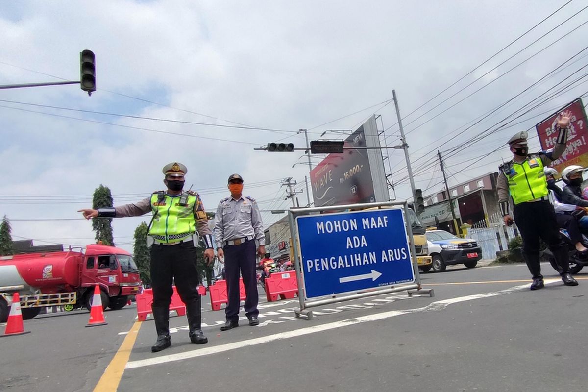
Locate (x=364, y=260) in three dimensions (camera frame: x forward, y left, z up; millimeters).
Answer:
(5422, -901, -820)

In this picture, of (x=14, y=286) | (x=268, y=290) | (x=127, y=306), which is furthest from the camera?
(x=127, y=306)

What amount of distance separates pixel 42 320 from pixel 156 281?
12.7m

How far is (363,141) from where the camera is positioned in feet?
86.8

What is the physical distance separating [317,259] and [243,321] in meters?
1.38

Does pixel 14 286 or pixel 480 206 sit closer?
pixel 14 286

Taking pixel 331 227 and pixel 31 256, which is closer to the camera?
pixel 331 227

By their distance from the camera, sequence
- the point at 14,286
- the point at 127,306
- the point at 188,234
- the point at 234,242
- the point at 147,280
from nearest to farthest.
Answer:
the point at 188,234 < the point at 234,242 < the point at 14,286 < the point at 127,306 < the point at 147,280

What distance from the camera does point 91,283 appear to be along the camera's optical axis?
1741 cm

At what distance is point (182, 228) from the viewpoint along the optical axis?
4.16m

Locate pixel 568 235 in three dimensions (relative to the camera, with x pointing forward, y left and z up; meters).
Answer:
(6.31, -4.06, -0.58)

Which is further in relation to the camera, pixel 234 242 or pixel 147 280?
pixel 147 280

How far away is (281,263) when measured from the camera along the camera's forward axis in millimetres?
26156

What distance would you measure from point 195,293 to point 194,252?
403 mm

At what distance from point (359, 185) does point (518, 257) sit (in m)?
14.8

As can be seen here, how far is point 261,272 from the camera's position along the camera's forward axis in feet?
66.0

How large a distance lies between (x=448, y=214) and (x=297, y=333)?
35727 millimetres

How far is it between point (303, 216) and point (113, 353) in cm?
253

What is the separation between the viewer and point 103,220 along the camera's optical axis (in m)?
39.4

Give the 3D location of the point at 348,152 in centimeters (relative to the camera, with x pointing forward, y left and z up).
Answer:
(2986, -383, 304)

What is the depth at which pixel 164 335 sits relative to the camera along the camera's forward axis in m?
4.02

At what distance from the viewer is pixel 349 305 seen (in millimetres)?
5941

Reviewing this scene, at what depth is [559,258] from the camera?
5.14 meters
